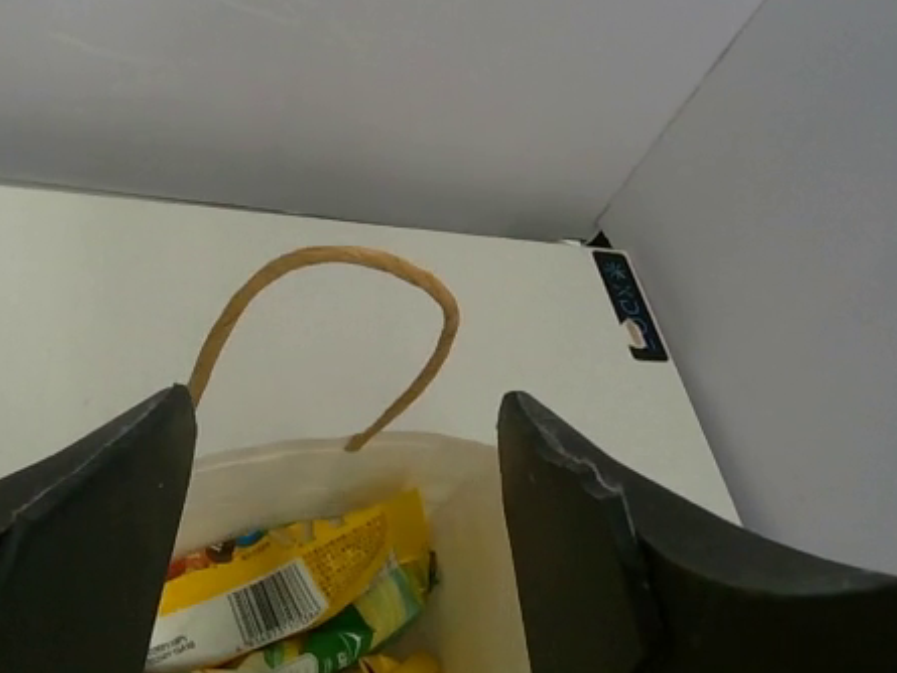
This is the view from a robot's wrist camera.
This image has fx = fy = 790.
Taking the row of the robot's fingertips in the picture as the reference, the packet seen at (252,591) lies below it.
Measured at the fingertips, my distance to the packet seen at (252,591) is 0.143 m.
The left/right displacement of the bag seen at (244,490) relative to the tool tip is 0.037 m to the left.
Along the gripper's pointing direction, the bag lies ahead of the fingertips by 0.037 m.
